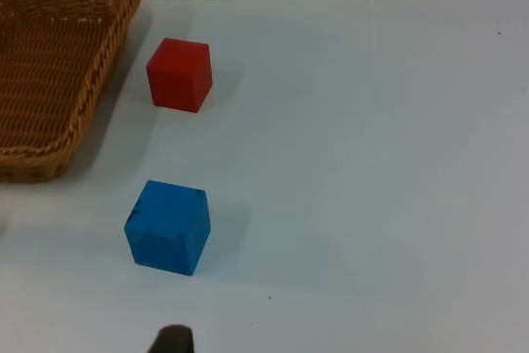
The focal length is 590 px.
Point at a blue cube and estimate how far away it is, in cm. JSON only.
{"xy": [168, 224], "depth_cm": 43.0}
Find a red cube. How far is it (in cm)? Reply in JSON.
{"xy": [179, 65], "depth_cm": 55.5}
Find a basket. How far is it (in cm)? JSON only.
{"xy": [8, 79], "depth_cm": 61.9}
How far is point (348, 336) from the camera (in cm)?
41.6
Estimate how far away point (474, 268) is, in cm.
44.3
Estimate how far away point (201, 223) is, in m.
0.453
